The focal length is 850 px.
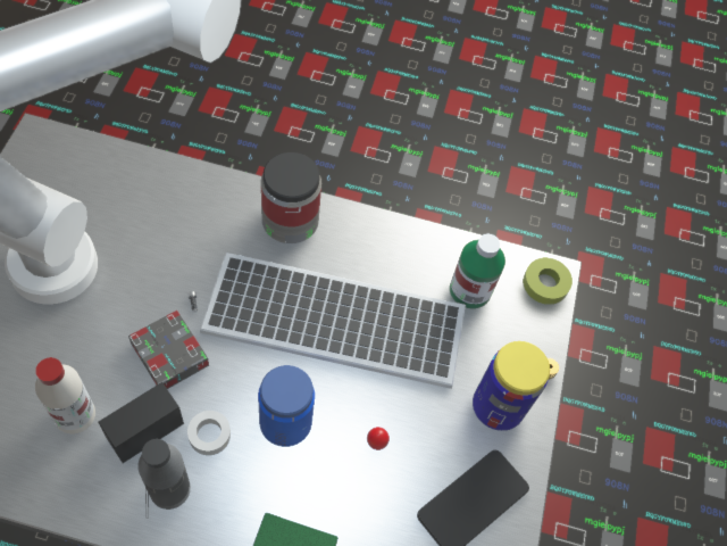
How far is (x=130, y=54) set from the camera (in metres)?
0.91

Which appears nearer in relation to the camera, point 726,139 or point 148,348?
point 148,348

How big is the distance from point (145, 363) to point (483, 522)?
1.594 feet

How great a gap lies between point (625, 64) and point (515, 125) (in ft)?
1.42

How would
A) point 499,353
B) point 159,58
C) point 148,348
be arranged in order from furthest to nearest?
point 159,58, point 148,348, point 499,353

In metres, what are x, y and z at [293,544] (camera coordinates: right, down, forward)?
(-0.084, 0.328, 1.032)

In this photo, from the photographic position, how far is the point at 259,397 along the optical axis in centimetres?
104.7

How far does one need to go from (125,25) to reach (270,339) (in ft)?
1.55

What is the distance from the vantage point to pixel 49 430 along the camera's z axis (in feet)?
3.63

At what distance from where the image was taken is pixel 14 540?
5.506 ft

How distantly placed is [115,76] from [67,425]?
1.44 metres

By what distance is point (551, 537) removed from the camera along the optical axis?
5.820 feet

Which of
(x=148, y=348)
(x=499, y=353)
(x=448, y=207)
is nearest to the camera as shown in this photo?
(x=499, y=353)

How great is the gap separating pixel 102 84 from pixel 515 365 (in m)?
1.62

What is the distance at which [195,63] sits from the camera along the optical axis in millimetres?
2340

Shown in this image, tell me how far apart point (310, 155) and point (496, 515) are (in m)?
1.32

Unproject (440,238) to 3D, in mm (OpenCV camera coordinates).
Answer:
(117, -53, 1307)

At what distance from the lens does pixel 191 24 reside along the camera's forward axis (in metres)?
0.91

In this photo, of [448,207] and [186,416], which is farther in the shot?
[448,207]

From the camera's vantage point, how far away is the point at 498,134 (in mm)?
2306

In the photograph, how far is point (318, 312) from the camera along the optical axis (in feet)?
3.97

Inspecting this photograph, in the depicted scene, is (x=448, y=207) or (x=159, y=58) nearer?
(x=448, y=207)

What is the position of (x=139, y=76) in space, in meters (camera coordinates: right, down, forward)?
(-0.604, -0.528, 2.298)
